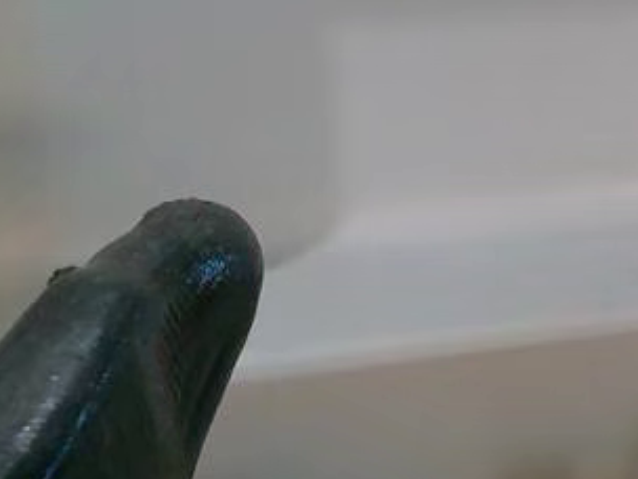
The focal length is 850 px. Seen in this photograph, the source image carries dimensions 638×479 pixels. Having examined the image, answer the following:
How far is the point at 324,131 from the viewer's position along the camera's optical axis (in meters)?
0.267

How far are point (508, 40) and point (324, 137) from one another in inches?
2.58

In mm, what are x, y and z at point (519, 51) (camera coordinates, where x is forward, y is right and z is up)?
(261, 63, 59)

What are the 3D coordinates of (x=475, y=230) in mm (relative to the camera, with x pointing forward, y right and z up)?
(276, 51, 3)

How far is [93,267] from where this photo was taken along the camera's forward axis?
8.2 cm

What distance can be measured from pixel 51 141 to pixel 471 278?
13.0 cm

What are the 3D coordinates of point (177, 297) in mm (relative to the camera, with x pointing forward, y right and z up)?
(82, -13, -5)

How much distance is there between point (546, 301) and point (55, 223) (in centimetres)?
14.8

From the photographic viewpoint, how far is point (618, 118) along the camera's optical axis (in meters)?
0.273

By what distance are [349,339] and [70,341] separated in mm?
177

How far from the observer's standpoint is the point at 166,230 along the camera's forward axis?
9.1 cm

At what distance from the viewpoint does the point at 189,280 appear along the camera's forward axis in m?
0.086

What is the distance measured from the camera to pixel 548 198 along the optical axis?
0.279m

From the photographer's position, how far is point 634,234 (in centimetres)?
26.7

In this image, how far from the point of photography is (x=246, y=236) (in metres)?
0.098

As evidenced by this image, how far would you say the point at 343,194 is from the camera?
27.5 cm
